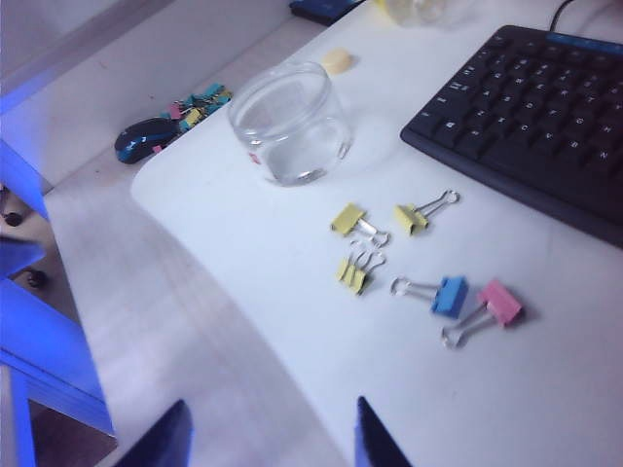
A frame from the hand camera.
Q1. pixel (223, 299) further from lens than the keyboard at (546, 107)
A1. yes

